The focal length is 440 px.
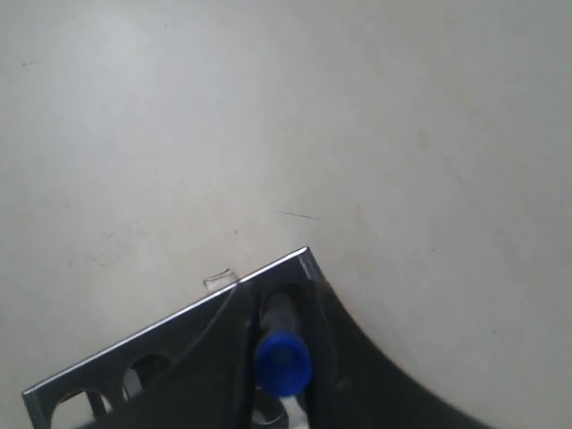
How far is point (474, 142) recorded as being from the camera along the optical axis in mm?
260

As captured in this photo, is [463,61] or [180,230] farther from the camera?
[463,61]

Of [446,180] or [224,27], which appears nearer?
[446,180]

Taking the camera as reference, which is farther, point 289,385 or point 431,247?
point 431,247

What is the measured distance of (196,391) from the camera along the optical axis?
6.8 cm

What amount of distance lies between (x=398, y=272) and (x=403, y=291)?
1.1 cm

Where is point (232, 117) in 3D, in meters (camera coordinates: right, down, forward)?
(-0.031, -0.047, 0.264)

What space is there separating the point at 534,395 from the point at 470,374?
0.110 feet

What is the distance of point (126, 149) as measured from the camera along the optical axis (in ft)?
0.851

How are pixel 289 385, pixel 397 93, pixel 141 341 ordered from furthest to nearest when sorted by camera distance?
pixel 397 93
pixel 141 341
pixel 289 385

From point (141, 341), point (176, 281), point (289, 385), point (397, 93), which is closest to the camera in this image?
point (289, 385)

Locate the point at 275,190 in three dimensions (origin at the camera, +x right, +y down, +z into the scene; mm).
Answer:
(-5, -3, 254)

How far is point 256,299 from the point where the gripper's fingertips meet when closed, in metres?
0.018

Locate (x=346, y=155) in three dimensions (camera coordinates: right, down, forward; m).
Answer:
(0.036, -0.024, 0.258)

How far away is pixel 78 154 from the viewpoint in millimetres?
259

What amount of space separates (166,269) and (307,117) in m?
0.120

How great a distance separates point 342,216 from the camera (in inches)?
9.84

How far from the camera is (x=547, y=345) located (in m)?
0.234

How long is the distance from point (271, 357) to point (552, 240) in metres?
0.217

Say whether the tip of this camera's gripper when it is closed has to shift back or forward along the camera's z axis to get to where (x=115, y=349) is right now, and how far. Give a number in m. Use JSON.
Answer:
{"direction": "forward", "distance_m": 0.032}

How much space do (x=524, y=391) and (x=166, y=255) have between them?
0.201 m

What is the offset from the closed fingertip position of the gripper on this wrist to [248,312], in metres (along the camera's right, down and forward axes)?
(-0.007, -0.006, -0.024)

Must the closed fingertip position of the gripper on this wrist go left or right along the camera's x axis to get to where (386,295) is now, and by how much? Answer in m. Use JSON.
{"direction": "right", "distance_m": 0.056}

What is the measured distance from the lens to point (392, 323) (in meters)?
0.237

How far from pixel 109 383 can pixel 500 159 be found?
229mm

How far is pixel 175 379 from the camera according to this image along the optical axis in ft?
0.235

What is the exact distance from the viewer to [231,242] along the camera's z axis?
0.247 meters
